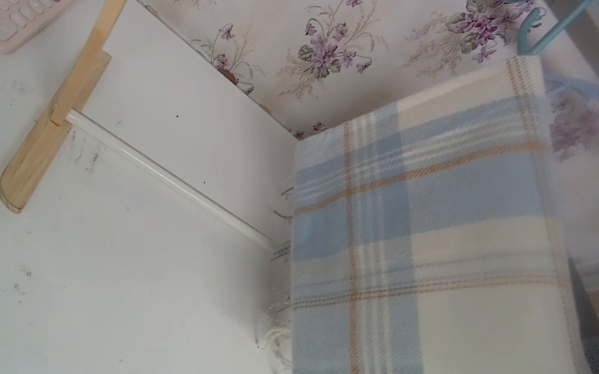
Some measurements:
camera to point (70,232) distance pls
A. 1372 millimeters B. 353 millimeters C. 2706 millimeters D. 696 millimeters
B
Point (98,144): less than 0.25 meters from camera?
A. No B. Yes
A
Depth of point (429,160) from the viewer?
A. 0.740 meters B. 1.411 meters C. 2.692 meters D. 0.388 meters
D
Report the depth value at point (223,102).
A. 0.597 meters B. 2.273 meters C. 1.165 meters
A
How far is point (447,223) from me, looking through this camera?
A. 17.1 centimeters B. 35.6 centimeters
B
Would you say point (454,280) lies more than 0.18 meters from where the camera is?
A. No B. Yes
B
